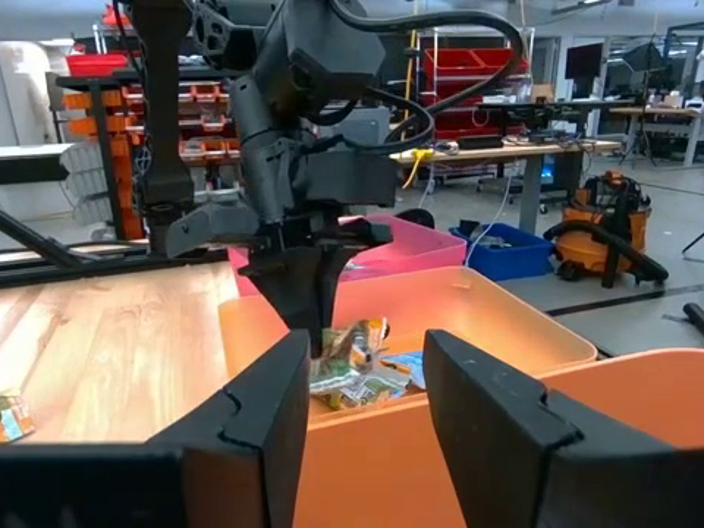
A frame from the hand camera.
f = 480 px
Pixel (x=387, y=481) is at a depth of 7.9 inches.
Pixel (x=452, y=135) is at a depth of 136.6 inches.
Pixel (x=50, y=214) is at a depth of 130.4 inches.
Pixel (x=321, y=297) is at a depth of 13.5 inches.
